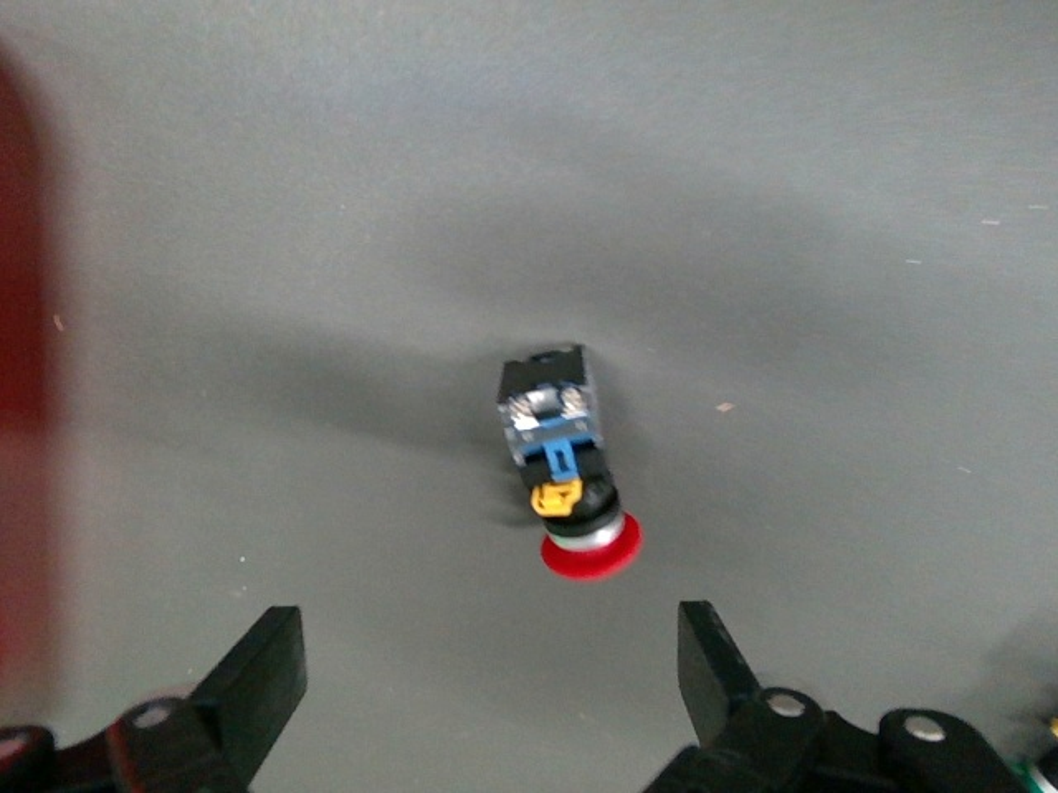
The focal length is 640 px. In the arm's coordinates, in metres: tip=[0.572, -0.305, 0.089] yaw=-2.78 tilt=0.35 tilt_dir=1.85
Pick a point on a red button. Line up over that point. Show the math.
Red button: at (562, 473)
Going straight down, the gripper lands at: (512, 466)
Error right in the image ≈ 0.019 m
Error up in the image ≈ 0.019 m
Image right, in the arm's axes = (cos(yaw), sin(yaw)) = (cos(-2.78), sin(-2.78)) = (-0.935, -0.354)
Image up, in the arm's axes = (-sin(yaw), cos(yaw)) = (0.354, -0.935)
Move = error right × image right + error up × image up = 0.019 × (-0.935, -0.354) + 0.019 × (0.354, -0.935) = (-0.011, -0.024) m
Goal = tip + move = (0.572, -0.305) + (-0.011, -0.024) = (0.561, -0.329) m
Distance to move = √((-0.011)² + (-0.024)²) = 0.026 m
Already lined up (within 0.02 m)? 0.026 ≥ 0.02, so no
